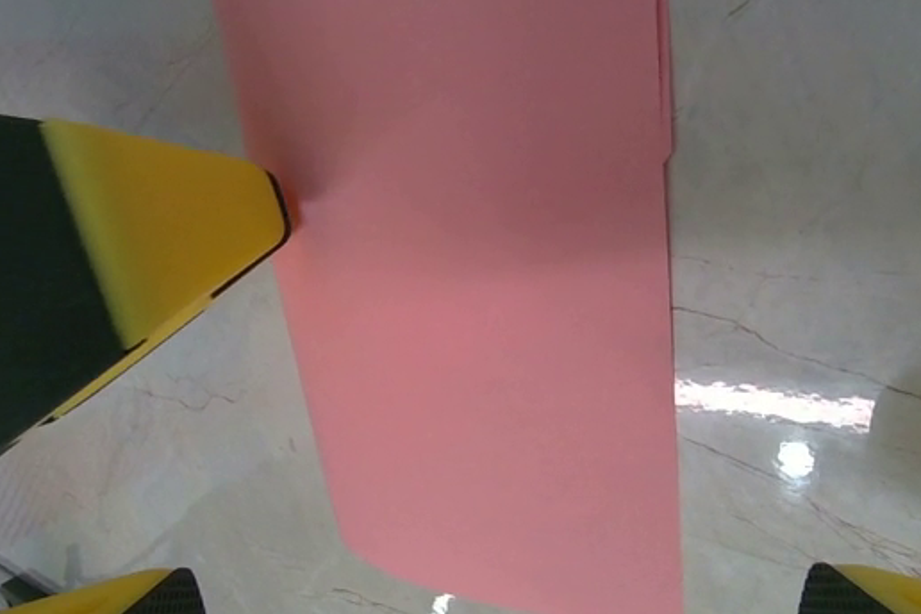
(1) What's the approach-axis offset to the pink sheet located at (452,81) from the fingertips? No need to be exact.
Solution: ~0.07 meters
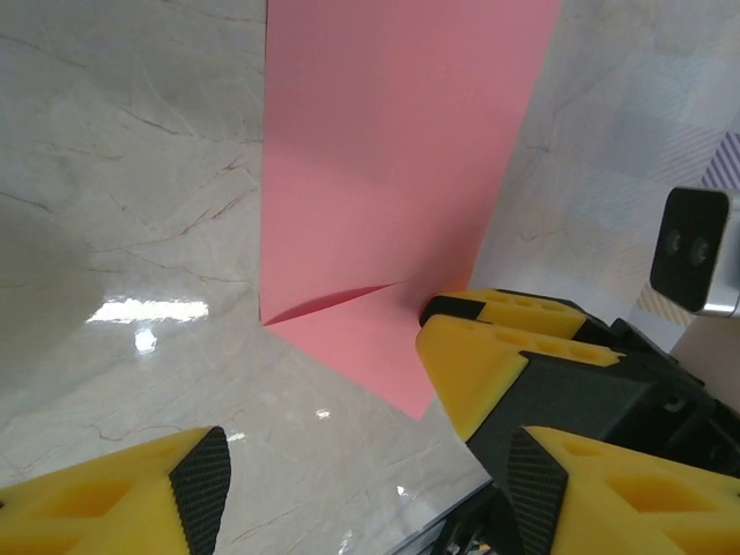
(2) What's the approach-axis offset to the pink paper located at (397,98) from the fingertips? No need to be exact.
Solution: ~0.08 meters
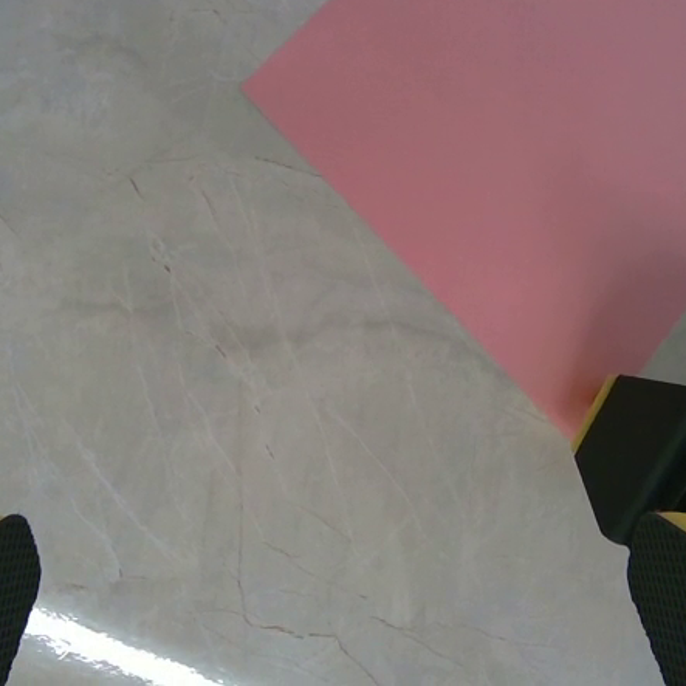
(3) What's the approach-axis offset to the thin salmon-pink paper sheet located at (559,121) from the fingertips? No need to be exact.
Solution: ~0.18 meters
